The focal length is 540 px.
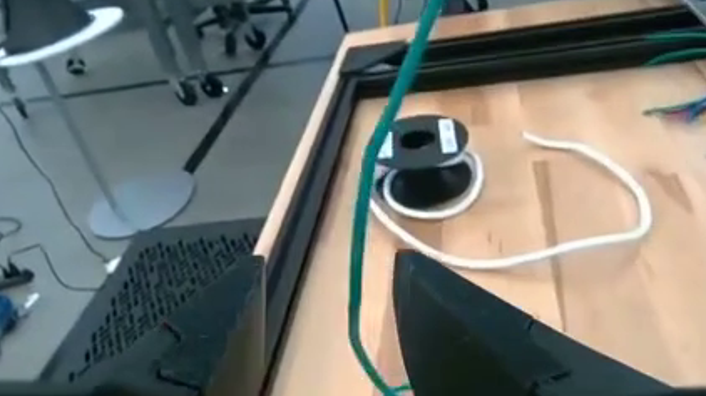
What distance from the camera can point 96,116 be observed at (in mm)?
2588

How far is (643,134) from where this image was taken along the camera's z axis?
38.9 centimetres

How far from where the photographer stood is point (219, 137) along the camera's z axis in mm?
2121

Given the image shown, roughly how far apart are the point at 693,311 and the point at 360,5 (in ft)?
9.592

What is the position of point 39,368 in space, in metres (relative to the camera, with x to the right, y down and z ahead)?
(-0.805, 0.441, 1.309)

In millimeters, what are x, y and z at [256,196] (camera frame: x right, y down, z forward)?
(-317, -6, 1748)

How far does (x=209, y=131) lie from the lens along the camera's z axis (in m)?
2.177

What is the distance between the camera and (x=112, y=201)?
177.8 centimetres

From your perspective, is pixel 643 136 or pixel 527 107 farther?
pixel 527 107

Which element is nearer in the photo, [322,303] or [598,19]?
[322,303]

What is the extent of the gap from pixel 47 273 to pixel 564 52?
165.4 cm

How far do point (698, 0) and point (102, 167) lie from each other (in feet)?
6.908

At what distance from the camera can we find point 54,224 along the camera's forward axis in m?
1.848

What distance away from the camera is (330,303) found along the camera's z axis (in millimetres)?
314

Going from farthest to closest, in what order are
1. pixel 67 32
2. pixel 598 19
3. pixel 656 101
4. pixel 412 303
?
pixel 67 32 > pixel 598 19 > pixel 656 101 > pixel 412 303

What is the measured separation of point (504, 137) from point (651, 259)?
0.477 feet

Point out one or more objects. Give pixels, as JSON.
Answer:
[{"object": "white cord", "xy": [646, 218]}]

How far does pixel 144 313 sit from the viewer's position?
59.4cm
